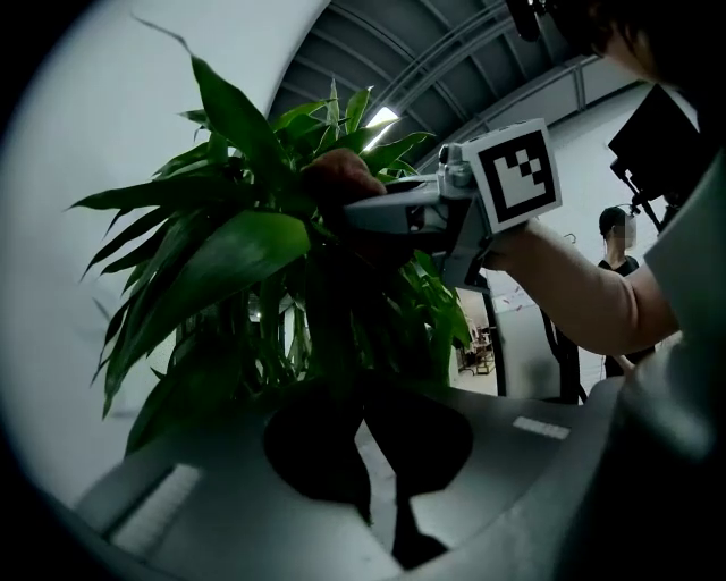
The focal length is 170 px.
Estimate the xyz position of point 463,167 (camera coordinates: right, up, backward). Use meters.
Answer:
(0.079, 0.095, -0.107)

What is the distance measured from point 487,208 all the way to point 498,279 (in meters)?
2.440

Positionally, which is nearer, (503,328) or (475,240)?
(475,240)

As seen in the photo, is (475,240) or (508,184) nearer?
(508,184)

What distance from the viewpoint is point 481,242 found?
111 millimetres

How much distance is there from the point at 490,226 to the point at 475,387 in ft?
12.947

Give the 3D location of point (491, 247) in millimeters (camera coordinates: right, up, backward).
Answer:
(109, 34, -123)

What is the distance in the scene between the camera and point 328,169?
131 millimetres

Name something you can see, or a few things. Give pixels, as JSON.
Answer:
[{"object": "person", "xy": [618, 244]}]

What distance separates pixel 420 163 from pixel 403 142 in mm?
2031

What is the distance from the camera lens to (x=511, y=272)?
0.449 ft

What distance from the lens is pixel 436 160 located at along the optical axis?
1566mm

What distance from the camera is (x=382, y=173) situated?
30.5 cm

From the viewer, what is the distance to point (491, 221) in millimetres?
96

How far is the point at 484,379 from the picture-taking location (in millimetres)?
2975

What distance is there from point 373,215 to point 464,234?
0.250ft

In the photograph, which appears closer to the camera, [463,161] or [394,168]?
[463,161]

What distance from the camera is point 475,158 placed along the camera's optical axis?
0.077 meters
